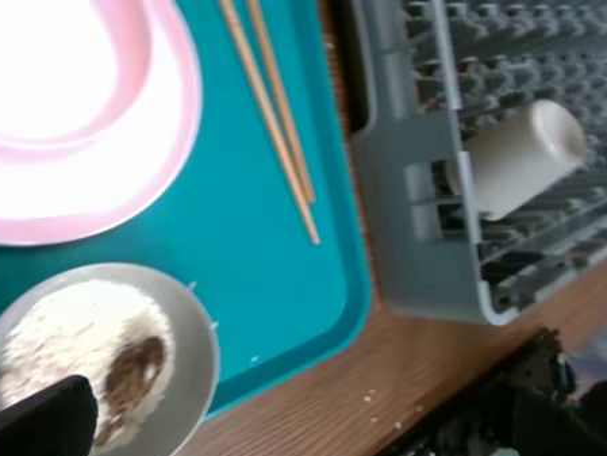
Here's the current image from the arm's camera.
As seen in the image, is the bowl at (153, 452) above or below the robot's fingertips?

below

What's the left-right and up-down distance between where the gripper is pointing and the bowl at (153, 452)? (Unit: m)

0.087 to the left; 0.145 down

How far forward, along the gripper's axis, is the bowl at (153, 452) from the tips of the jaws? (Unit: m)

0.102

